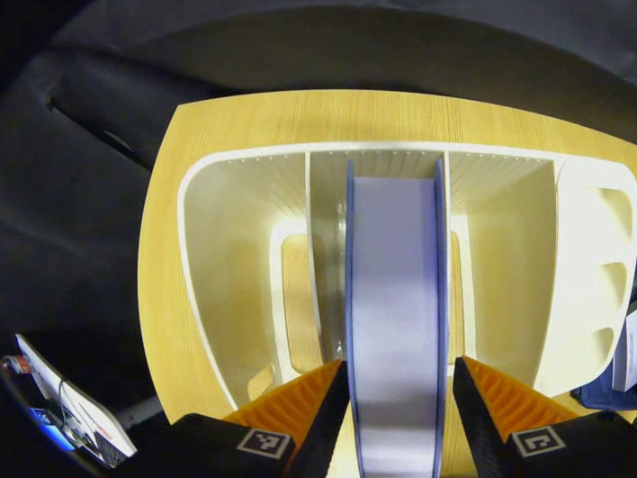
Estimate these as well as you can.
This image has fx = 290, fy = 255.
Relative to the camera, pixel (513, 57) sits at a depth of two hundred seven millimetres.
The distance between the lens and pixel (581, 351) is one hundred forty-four millimetres.
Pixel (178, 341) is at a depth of three hundred twenty-two millimetres.
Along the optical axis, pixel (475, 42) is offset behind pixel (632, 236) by eighty-five millimetres.
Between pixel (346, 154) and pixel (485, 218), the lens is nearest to pixel (346, 154).
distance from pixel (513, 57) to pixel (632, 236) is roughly two hundred sixty-two millimetres
